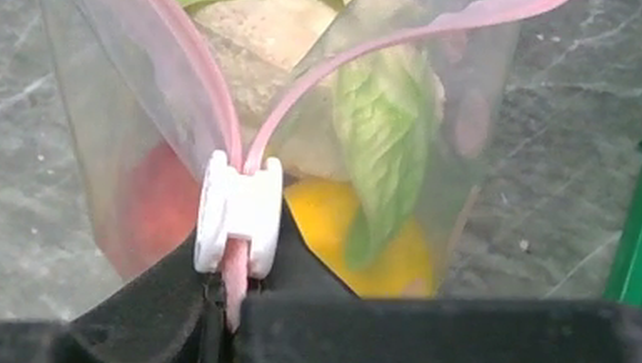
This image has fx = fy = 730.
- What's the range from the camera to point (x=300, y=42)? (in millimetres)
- 247 millimetres
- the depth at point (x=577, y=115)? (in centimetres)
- 46.2 centimetres
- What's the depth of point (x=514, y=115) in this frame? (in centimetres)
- 45.8 centimetres
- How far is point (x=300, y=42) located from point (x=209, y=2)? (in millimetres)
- 36 millimetres
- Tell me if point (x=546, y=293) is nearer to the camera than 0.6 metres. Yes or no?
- yes
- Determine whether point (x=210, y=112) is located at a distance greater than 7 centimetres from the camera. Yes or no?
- yes
